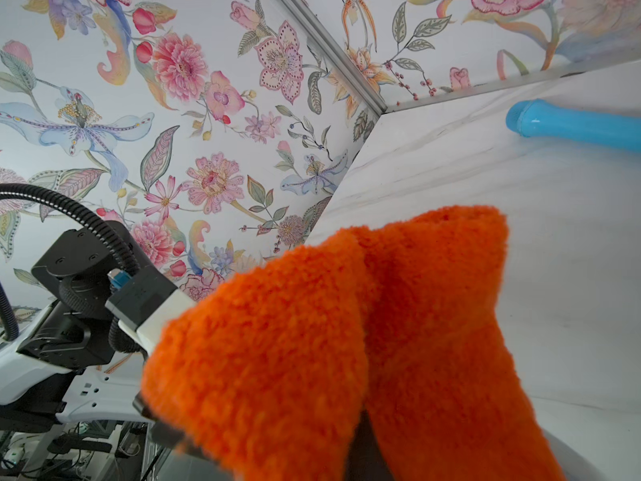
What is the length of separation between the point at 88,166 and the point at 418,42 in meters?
0.773

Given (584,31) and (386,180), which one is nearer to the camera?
(584,31)

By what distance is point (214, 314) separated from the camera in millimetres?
58

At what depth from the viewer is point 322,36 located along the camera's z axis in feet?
2.324

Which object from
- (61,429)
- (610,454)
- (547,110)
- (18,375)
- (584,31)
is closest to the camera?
(610,454)

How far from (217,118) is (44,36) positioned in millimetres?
335

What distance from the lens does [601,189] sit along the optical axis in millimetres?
313

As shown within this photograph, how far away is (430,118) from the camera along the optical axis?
614 mm

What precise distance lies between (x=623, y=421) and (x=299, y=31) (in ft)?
2.854

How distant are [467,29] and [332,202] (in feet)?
1.503

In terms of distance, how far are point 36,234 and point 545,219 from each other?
93.6 cm

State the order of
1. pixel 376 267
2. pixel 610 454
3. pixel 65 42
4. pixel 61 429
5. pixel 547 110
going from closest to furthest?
pixel 376 267
pixel 610 454
pixel 547 110
pixel 61 429
pixel 65 42

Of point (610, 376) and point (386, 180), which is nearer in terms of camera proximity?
point (610, 376)

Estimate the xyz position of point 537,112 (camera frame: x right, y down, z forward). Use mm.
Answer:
(300, -166, 368)

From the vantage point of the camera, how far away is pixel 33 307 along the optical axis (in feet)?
2.001

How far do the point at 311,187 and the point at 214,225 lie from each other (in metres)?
0.303

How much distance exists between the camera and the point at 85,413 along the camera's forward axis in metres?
0.365

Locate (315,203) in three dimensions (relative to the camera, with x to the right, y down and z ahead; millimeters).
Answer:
(-15, -113, 855)

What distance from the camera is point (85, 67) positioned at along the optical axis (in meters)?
0.543

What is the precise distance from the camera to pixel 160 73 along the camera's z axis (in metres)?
0.600

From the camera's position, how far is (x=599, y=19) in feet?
1.216

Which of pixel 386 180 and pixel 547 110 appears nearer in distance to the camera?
pixel 547 110

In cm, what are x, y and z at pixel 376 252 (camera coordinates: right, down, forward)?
(1.6, 0.3, 7.6)
